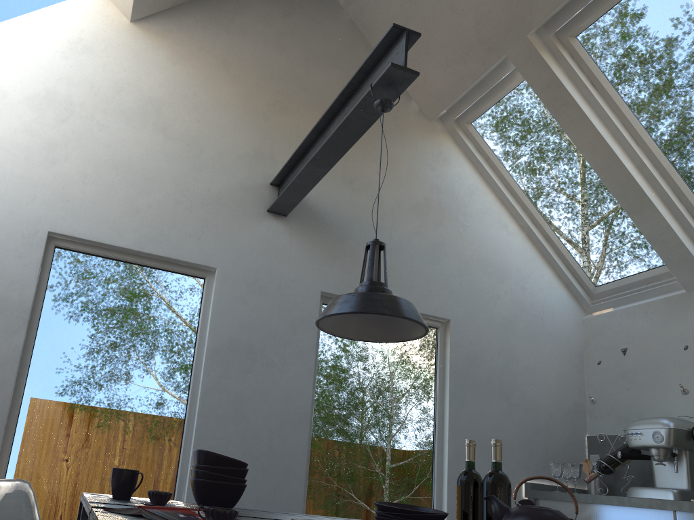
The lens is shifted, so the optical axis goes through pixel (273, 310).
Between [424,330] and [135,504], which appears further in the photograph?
[424,330]

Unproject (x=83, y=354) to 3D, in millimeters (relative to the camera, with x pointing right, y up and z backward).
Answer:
(-1072, -247, -3335)

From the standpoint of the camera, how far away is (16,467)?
10.1 feet

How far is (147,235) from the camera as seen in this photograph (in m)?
3.52

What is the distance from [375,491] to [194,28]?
324 centimetres

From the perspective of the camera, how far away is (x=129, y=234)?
3486mm

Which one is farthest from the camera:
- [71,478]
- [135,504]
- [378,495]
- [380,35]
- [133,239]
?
[380,35]

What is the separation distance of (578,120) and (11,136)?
11.1 feet

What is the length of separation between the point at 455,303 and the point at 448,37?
1.78 meters

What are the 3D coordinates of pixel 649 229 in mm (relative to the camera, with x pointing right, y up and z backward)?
(2352, 504, -3701)

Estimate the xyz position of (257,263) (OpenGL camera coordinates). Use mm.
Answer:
(-101, 298, -3719)

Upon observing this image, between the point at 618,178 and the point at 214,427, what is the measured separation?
2902mm

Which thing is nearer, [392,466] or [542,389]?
[392,466]

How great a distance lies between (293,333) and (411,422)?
100cm

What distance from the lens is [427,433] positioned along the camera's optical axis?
3931 millimetres

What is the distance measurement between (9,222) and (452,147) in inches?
124

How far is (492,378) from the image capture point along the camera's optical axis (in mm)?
4112

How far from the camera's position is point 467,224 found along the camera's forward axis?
14.3 feet

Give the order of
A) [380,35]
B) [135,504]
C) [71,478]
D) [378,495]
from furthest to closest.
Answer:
[380,35] > [378,495] > [71,478] > [135,504]

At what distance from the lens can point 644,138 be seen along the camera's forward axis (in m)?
3.54

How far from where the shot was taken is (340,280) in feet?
12.8

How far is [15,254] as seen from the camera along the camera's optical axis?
10.7 ft

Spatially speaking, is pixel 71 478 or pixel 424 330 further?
pixel 71 478
